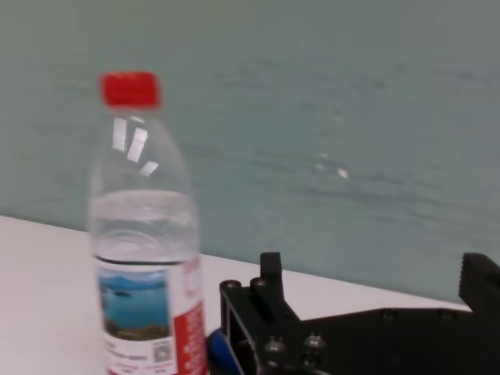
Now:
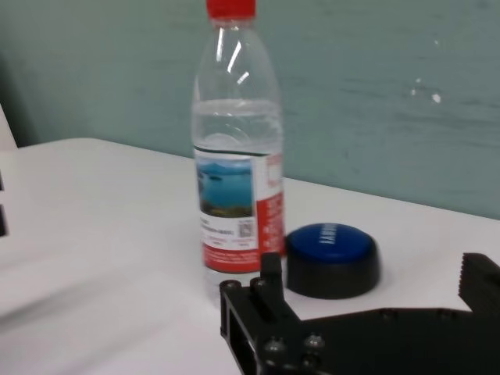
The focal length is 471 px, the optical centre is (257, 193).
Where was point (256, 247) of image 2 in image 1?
[175, 372]
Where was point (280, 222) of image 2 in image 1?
[201, 333]
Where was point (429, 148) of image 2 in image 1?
[341, 221]
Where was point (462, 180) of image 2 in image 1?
[376, 253]
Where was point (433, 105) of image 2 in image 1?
[342, 179]
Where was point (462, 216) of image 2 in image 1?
[379, 289]
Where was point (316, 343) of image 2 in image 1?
on the gripper
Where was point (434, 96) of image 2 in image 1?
[341, 171]
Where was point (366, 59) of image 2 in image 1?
[272, 135]
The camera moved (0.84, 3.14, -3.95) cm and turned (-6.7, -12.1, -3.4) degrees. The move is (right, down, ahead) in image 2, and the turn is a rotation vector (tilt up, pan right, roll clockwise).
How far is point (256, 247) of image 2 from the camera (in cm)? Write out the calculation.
Same point in image 1: (175, 372)
Lens distortion: small
Corrected for the turn = (175, 372) rotated by (6.7, 12.1, 3.4) degrees = (268, 307)
Disparity in y = 307 - 247 = 60 px
Pixels from centre = 307 - 193 = 114 px
Depth = (focal length * move down - pixels from centre * move ahead) / disparity = (471 * 3.14 - 114 * (-3.95)) / 60 = (1478.94 - (-450.3)) / 60 = 1929.24 / 60 = 32.2 cm
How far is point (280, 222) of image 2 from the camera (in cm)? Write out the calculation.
Same point in image 1: (201, 333)
Lens distortion: small
Corrected for the turn = (201, 333) rotated by (6.7, 12.1, 3.4) degrees = (295, 274)
Disparity in y = 274 - 222 = 52 px
Pixels from centre = 274 - 193 = 81 px
Depth = (focal length * move down - pixels from centre * move ahead) / disparity = (471 * 3.14 - 81 * (-3.95)) / 52 = (1478.94 - (-319.95)) / 52 = 1798.89 / 52 = 34.6 cm
